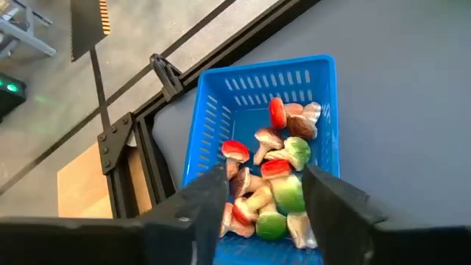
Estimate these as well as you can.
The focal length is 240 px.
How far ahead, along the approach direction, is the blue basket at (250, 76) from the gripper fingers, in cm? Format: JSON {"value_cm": 10.9}
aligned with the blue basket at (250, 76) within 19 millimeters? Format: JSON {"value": false}
